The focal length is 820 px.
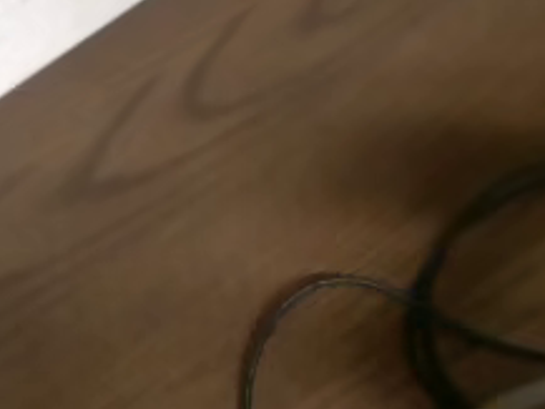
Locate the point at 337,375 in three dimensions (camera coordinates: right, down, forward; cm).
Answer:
(3.3, 9.1, 43.9)

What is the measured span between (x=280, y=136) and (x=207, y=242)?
87 mm

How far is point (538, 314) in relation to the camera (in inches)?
17.72

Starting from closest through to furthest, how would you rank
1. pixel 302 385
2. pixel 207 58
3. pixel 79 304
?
pixel 302 385, pixel 79 304, pixel 207 58

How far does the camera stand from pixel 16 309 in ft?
1.540

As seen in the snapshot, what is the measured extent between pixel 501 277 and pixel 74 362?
0.791ft

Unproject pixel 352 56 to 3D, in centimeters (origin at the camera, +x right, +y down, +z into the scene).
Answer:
(5.1, -9.8, 55.2)

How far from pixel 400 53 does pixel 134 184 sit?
0.639 feet

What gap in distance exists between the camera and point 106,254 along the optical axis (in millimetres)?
485

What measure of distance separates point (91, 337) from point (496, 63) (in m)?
0.307

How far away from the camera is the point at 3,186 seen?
516 mm

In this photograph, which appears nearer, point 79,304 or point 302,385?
point 302,385

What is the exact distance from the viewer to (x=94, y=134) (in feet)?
1.750

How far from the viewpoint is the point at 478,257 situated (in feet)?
1.541

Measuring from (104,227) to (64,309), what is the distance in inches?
2.31

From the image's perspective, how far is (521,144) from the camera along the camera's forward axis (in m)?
0.507

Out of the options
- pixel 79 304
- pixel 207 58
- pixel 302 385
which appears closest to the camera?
pixel 302 385

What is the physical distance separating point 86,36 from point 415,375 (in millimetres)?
328

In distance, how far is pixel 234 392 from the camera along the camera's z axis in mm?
437

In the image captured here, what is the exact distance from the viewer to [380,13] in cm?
57.0

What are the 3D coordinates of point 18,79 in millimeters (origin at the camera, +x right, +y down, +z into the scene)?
(-179, -88, 559)

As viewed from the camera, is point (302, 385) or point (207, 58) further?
point (207, 58)
